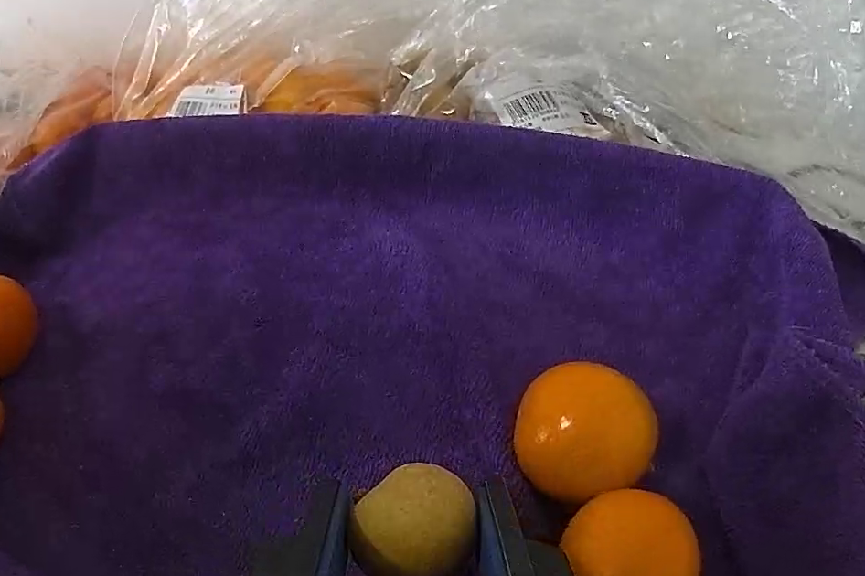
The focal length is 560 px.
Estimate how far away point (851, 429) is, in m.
0.105
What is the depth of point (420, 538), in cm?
10.5
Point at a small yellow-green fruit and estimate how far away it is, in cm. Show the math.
Location: (414, 522)
Endpoints: (366, 570), (465, 485)
Size in pixels = √((465 − 366)² + (570 − 485)²) = 130 px
Actual size ≈ 2.7 cm
Distance from the camera = focal length × actual size / size in pixels = 560 × 2.7 / 130 = 11.6 cm
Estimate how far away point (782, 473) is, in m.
0.116
